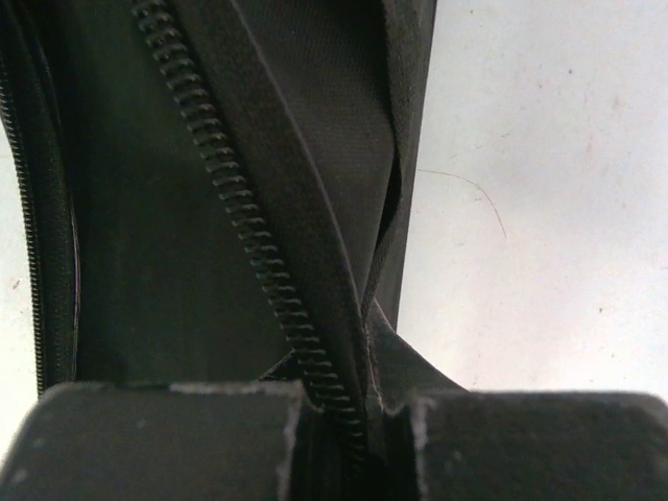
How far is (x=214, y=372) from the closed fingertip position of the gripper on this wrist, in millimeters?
114

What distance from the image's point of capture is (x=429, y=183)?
24.2cm

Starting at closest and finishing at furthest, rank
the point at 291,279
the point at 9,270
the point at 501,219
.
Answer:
the point at 291,279, the point at 9,270, the point at 501,219

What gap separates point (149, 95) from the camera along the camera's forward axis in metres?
0.201

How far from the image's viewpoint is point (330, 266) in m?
0.078

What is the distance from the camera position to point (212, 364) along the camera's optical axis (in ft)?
0.754

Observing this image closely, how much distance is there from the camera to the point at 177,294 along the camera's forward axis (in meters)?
0.222

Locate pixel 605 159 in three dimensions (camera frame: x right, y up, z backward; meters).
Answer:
(0.169, 0.057, -0.269)

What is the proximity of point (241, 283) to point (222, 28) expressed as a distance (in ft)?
0.544

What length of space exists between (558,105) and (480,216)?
3.19 inches

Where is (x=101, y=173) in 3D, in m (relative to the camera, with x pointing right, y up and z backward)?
(-0.104, 0.034, -0.207)

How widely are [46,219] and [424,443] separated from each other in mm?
217

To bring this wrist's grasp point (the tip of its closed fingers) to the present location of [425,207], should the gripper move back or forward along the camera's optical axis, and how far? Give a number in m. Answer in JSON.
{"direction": "forward", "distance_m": 0.094}

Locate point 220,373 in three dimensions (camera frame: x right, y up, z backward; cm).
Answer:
(-5.7, -6.2, -23.1)

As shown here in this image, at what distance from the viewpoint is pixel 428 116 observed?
23.6cm

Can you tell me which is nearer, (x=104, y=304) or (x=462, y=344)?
(x=104, y=304)

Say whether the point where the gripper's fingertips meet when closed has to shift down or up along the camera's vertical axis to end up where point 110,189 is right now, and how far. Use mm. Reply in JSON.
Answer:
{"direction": "up", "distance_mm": 45}

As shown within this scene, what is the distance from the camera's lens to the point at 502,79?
0.244 m

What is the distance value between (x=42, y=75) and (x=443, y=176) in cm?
19.2

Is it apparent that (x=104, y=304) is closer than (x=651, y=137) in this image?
Yes

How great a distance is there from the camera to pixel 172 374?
228 mm

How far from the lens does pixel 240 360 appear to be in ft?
0.756

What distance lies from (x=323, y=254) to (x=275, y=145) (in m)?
0.020

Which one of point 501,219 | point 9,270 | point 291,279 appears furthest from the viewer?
point 501,219

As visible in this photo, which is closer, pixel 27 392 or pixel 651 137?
pixel 27 392

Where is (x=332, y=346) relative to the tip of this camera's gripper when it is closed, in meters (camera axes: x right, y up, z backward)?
(-0.007, 0.001, 0.071)

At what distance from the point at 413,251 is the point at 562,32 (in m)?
0.152
